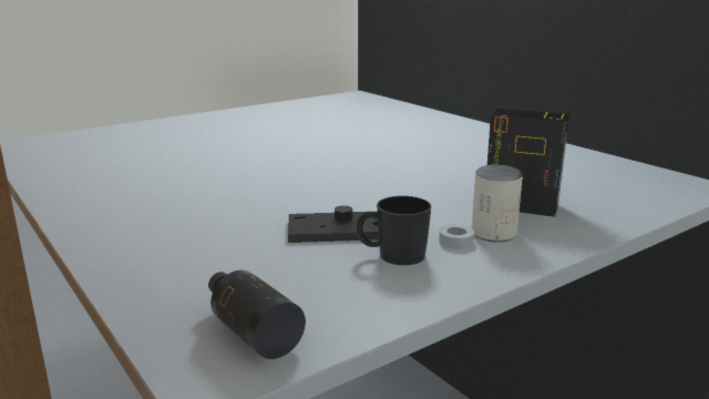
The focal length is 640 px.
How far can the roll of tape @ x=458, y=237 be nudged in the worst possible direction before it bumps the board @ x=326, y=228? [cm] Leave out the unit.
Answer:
7
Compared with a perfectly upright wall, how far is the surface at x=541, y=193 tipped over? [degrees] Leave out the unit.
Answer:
0
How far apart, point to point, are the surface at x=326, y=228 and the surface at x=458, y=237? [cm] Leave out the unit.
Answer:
21
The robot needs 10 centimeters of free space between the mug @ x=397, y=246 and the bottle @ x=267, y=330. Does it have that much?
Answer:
Yep
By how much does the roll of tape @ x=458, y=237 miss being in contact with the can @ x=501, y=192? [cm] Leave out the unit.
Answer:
1
